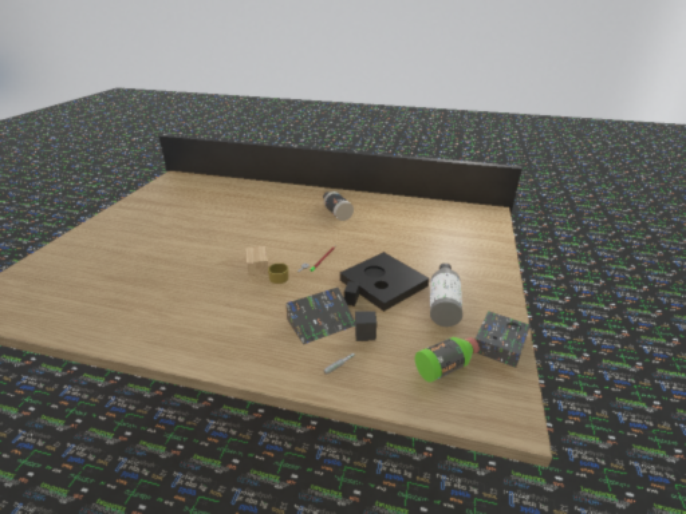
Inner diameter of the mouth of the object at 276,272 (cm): 4.4
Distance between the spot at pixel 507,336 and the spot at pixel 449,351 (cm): 14.1
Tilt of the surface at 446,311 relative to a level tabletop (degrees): 90
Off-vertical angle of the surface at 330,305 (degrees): 62
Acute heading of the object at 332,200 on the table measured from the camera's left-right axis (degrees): 64
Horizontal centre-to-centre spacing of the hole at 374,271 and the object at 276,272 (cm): 23.0
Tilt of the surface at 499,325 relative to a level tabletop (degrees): 1
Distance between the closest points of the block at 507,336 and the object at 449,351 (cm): 1.1
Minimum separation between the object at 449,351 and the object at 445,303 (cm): 6.4
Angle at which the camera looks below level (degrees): 32
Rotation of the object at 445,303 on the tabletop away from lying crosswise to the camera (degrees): 79
